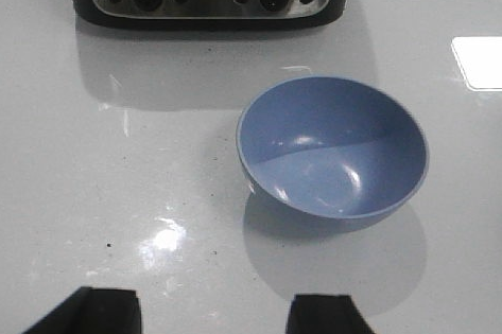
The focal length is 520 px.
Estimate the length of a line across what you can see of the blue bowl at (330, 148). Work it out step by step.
Physical size ≈ 13.3 cm
Opposite edges: (240, 118), (421, 181)
Size in the image = √((421 − 240)² + (181 − 118)²) = 192 px
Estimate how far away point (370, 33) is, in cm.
52.0
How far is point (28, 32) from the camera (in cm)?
51.0
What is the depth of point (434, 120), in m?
0.456
